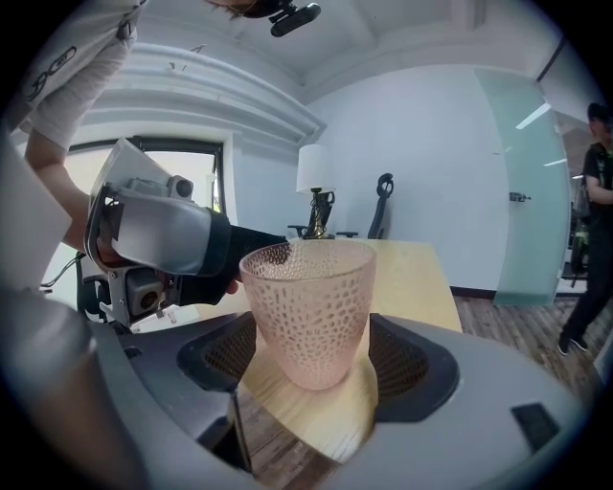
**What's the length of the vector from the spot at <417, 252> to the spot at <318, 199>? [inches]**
15.2 in

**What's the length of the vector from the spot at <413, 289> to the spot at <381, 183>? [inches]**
43.2 in

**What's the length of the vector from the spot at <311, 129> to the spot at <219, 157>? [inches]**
47.4 in

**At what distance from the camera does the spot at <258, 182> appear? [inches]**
58.5 in

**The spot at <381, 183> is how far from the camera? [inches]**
40.8 in

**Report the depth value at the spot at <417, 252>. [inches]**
14.1 in

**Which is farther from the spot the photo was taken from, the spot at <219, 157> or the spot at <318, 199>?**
the spot at <219, 157>

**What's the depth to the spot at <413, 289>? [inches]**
7.6 in

